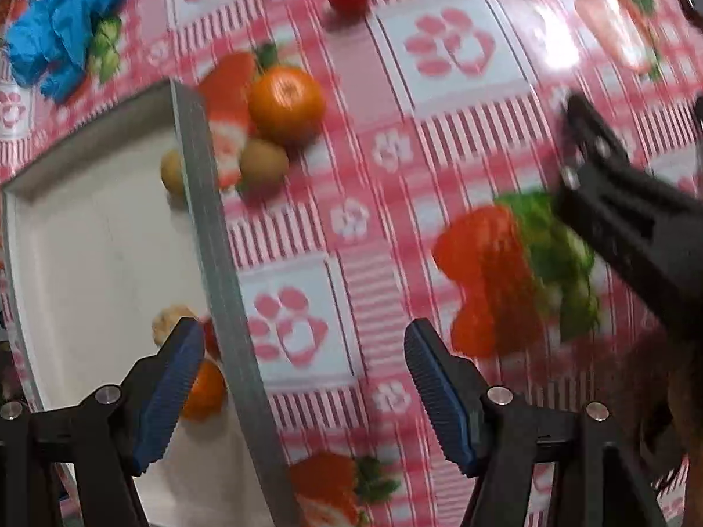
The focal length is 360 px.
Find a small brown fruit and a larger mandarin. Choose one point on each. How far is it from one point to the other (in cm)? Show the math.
Small brown fruit: pixel (171, 170), depth ≈ 17.9 cm
Larger mandarin: pixel (286, 104), depth ≈ 15.5 cm
Difference across the image ≈ 6.7 cm
Depth difference = 17.9 - 15.5 = 2.4 cm
Distance = sqrt(difference across the image^2 + depth difference^2) = sqrt(6.7^2 + 2.4^2) = 7.1 cm
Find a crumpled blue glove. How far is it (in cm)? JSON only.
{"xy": [74, 8], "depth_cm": 20.5}
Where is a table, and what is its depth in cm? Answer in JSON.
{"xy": [417, 159], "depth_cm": 16.5}
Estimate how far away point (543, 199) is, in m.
0.145
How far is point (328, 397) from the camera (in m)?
0.177
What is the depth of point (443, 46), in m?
0.159
